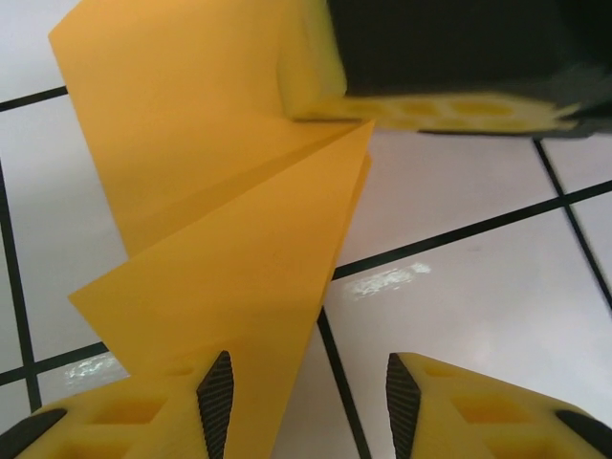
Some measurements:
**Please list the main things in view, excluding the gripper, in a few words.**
Folded orange paper, black and yellow object, tiled surface

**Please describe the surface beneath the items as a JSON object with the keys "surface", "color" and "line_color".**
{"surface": "tiles", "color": "white", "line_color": "black"}

**Estimate the camera's range to the paper at (210, 191). Answer in cm. Number only.**
14

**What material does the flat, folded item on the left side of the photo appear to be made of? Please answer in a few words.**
Paper or thin card

